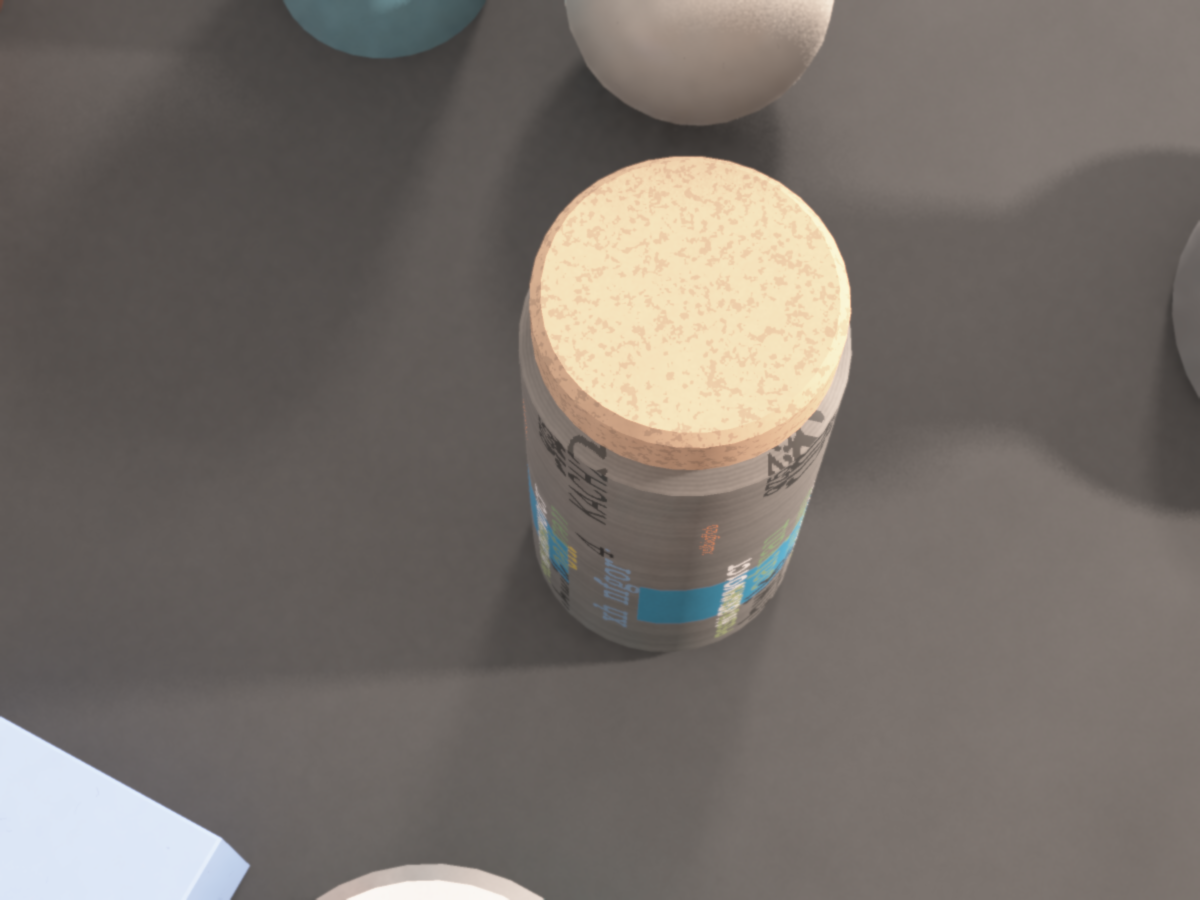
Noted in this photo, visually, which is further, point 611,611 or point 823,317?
point 611,611

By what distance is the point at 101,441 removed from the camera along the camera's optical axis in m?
0.477

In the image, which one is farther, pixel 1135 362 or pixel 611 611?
pixel 1135 362

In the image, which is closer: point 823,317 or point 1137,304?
point 823,317

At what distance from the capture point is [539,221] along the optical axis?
1.637 feet

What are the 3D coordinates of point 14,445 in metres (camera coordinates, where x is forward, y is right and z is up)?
(0.476, -0.143, 0.001)

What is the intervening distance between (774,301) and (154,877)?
0.178 meters

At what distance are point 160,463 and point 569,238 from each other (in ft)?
0.551

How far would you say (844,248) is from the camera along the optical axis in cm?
49.7

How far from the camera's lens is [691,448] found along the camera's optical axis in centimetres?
33.6

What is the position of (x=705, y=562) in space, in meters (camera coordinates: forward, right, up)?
(0.390, 0.021, -0.022)

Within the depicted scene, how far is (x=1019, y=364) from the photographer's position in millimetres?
486

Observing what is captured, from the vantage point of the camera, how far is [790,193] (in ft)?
1.156

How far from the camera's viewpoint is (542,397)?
356mm

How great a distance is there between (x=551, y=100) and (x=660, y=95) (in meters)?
0.049

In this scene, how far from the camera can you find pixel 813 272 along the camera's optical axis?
345 mm

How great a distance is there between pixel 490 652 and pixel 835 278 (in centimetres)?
15.3
